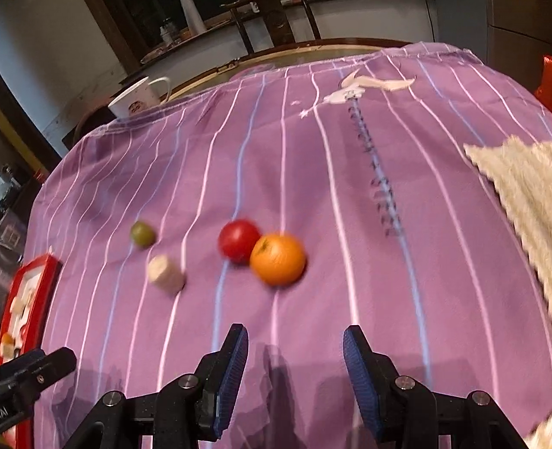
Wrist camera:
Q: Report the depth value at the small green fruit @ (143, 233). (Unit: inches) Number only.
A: 9.3
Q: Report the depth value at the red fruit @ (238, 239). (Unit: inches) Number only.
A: 7.0
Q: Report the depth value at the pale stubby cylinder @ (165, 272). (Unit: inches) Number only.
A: 7.2
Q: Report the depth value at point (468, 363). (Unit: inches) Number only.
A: 4.0
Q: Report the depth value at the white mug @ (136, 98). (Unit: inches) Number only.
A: 16.9
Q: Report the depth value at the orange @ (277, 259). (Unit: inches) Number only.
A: 6.1
